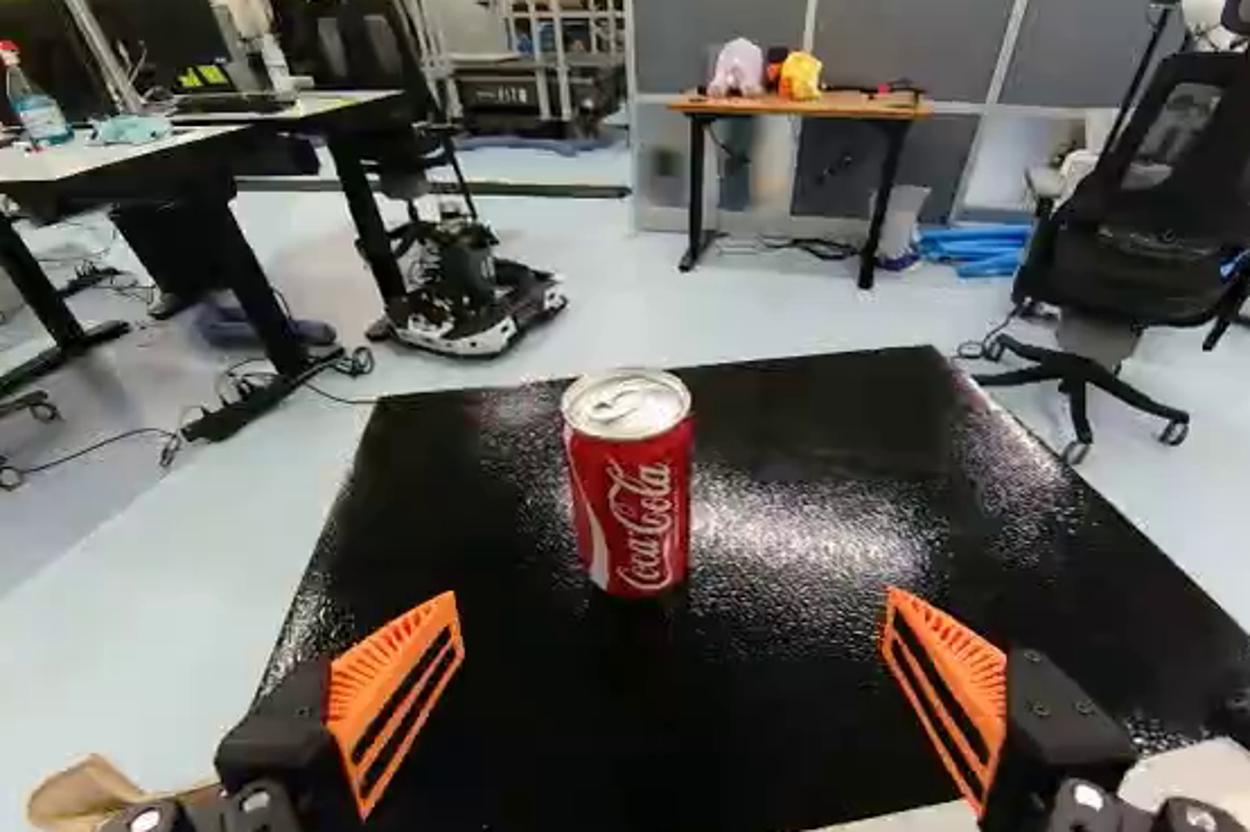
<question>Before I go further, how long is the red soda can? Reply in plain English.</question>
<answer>That's around 11.2 cm.</answer>
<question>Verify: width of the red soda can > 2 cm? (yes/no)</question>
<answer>Yes</answer>
